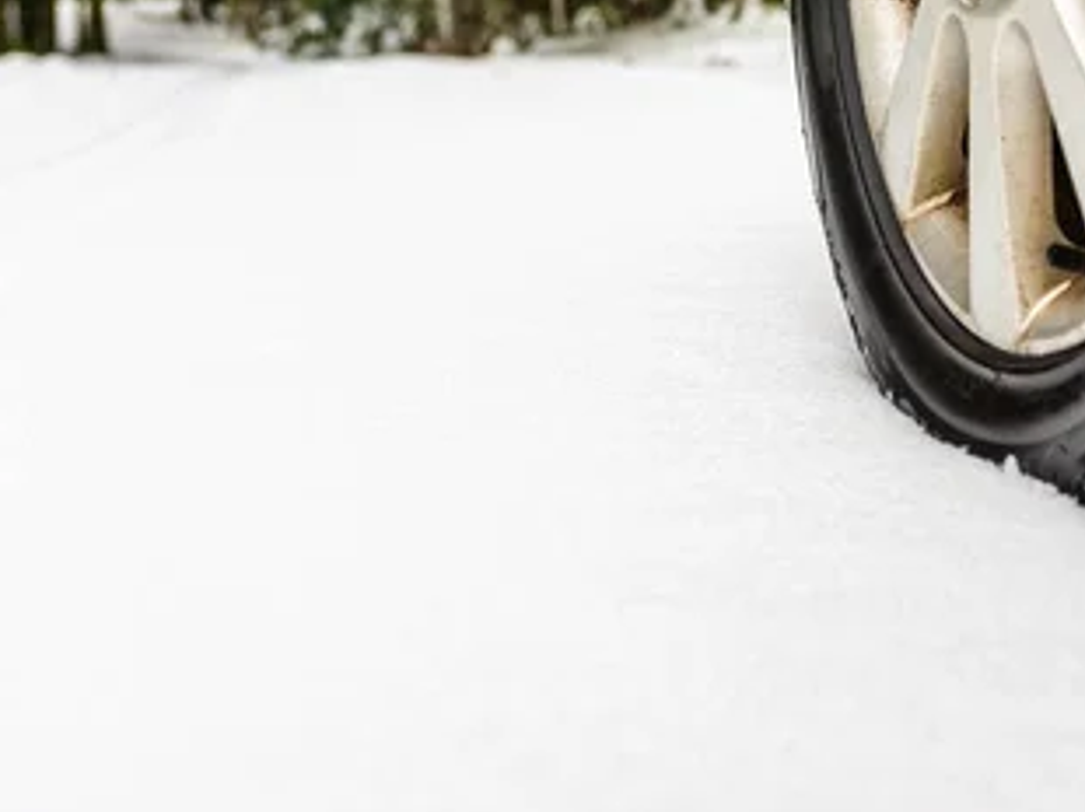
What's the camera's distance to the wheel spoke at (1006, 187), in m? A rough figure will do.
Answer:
I'd estimate 0.98 metres.
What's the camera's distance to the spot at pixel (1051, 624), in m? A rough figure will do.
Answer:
I'd estimate 0.80 metres.
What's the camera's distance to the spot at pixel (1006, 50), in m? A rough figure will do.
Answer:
I'd estimate 0.98 metres.
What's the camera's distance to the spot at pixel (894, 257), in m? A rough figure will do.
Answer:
I'd estimate 1.04 metres.
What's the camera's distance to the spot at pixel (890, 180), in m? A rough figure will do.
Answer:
I'd estimate 1.06 metres.
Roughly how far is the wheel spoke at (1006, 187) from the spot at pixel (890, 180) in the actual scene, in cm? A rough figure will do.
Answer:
It's about 10 centimetres.
